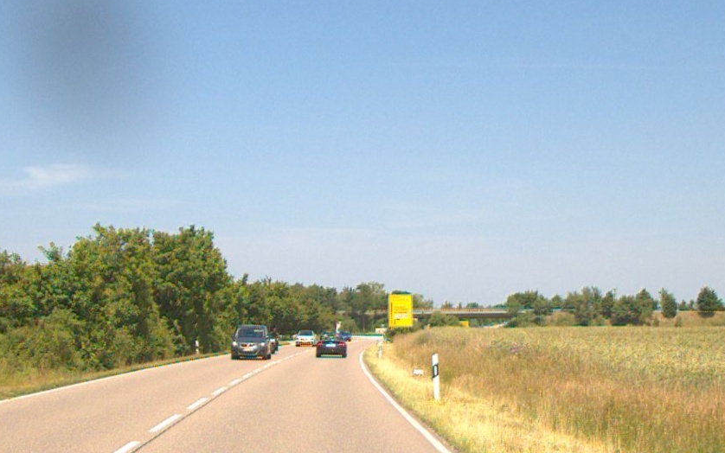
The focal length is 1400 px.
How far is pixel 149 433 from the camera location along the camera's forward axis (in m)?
19.9

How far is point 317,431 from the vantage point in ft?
68.1

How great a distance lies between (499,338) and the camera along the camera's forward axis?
56.9m

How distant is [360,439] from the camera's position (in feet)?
63.8

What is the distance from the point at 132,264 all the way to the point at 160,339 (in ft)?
25.3

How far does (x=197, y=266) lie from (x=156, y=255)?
264 cm

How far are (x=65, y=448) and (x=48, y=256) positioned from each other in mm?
38421

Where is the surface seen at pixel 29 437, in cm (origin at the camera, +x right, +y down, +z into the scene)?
(-453, 275, 1881)

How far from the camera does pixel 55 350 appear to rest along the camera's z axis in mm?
50802

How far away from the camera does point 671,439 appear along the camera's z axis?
1747 cm

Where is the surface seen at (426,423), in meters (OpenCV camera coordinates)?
(1.07, 3.14, 23.22)

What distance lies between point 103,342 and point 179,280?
24682mm

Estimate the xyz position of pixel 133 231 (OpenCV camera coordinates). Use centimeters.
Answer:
(-1054, 23, 6433)

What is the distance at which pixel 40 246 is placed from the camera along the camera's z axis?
2164 inches

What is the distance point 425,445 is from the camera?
1876cm

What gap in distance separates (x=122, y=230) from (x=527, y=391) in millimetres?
35818

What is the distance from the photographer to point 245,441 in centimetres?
1870

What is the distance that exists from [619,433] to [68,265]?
118 feet
